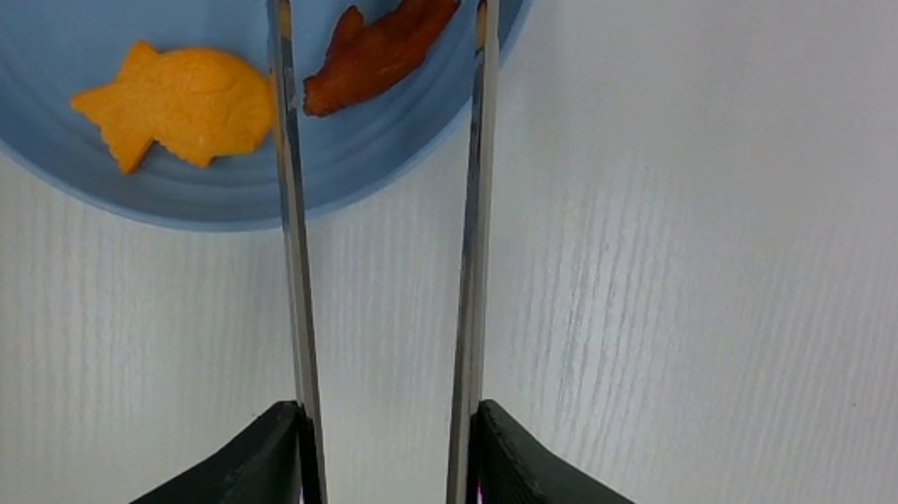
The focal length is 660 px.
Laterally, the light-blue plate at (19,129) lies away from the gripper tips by five inches left.
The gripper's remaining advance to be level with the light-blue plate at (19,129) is four inches.
